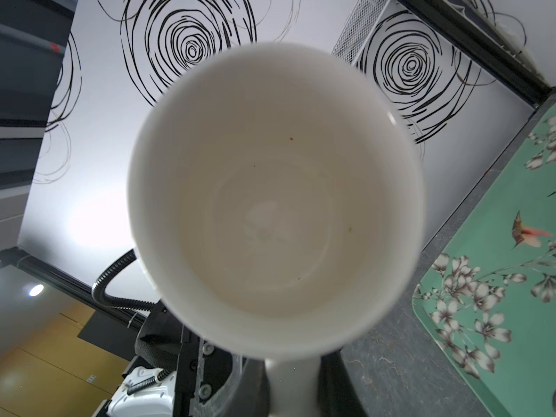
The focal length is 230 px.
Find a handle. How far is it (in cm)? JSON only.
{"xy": [292, 375], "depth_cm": 6.6}
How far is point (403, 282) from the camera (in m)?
0.064
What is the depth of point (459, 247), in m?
0.456
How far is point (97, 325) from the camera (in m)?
0.779
